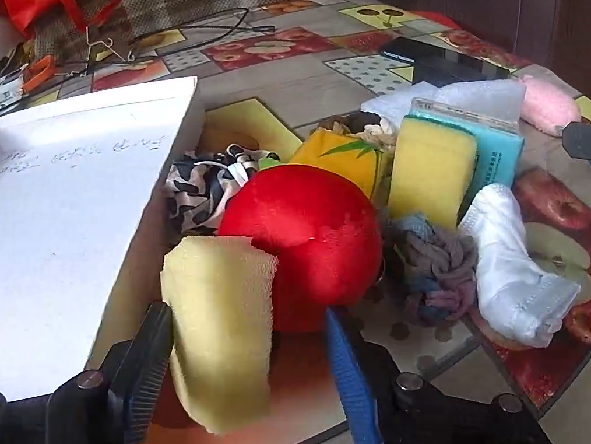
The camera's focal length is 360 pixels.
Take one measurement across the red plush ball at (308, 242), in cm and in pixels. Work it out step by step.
Real size ≈ 5.6 cm
Endpoints: (264, 169), (347, 306)
Size in the image = √((347 − 264)² + (306 − 169)²) = 160 px
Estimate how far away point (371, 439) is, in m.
0.065
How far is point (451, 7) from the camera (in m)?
0.651
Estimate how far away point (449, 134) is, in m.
0.155
